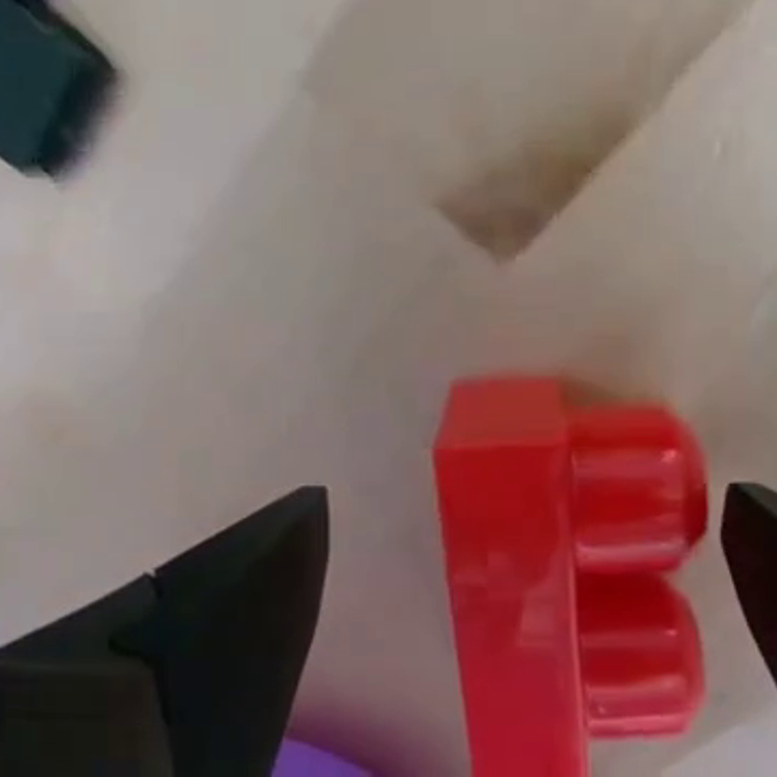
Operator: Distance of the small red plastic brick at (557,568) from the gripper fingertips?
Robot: Approximately 1.2 cm.
